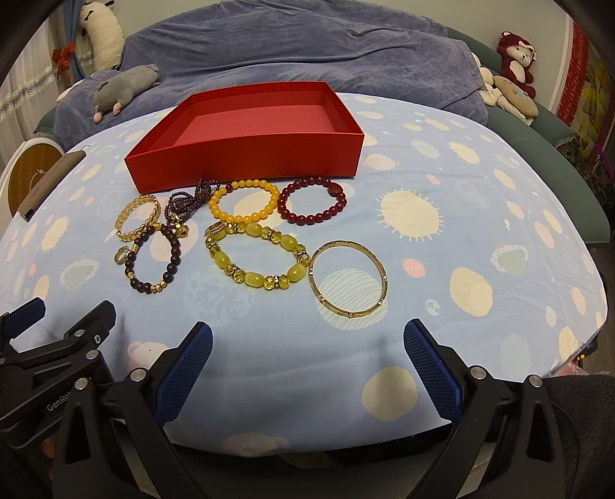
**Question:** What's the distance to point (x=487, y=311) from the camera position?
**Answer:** 14.8 cm

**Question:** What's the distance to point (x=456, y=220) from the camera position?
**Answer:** 20.6 cm

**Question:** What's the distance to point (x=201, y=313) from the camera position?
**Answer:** 14.3 cm

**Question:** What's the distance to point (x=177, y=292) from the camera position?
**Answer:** 15.0 cm

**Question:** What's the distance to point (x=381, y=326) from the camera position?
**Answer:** 14.4 cm

